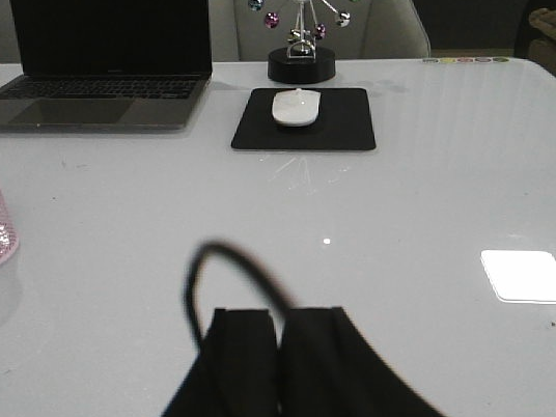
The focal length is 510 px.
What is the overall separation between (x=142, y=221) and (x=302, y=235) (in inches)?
5.63

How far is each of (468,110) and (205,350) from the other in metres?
0.635

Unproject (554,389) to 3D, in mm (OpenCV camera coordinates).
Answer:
(156, 102, 294)

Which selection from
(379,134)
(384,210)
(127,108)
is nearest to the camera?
(384,210)

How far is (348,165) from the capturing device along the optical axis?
0.535 m

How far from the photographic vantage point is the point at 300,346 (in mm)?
97

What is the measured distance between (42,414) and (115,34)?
0.627 meters

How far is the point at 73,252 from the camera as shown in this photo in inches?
16.33

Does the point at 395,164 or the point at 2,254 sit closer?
the point at 2,254

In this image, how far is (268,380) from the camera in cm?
9.0

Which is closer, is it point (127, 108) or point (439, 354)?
point (439, 354)

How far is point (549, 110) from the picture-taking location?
65.1 cm

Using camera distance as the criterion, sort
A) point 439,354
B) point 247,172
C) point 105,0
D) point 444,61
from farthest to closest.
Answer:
point 444,61 → point 105,0 → point 247,172 → point 439,354

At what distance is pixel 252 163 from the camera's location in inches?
21.45

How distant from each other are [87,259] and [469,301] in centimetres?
28.9

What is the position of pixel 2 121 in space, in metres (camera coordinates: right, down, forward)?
(-0.341, -0.107, 0.633)

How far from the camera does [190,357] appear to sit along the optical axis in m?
0.319

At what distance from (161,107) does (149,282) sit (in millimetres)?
346

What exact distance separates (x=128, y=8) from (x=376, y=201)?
513 mm

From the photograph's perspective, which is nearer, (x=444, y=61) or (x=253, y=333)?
(x=253, y=333)

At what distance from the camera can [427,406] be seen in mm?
78

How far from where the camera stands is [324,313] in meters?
0.107

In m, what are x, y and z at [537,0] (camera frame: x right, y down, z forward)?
(0.972, -0.778, 1.943)
